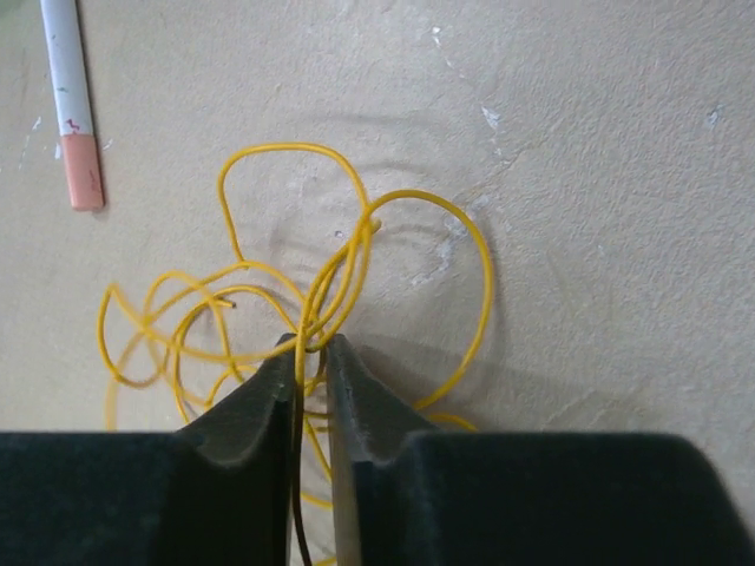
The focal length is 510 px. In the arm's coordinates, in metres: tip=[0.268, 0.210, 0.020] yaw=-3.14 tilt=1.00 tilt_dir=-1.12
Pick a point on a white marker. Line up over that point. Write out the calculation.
White marker: pixel (77, 114)
Going straight down, the gripper lands at: (313, 343)
Gap right in the image ≈ -0.117 m
Gap up in the image ≈ 0.085 m
Image right, in the arm's axes = (cos(yaw), sin(yaw)) = (cos(-3.14), sin(-3.14)) = (-1.000, -0.002)
Image up, in the arm's axes = (-sin(yaw), cos(yaw)) = (0.002, -1.000)
Move = gap right × image right + gap up × image up = -0.117 × (-1.000, -0.002) + 0.085 × (0.002, -1.000) = (0.117, -0.085) m
Target = tip + move = (0.268, 0.210) + (0.117, -0.085) = (0.385, 0.125) m
Distance to move = √(0.117² + (-0.085)²) = 0.145 m
Already lined up (within 0.02 m)? 0.145 ≥ 0.02, so no
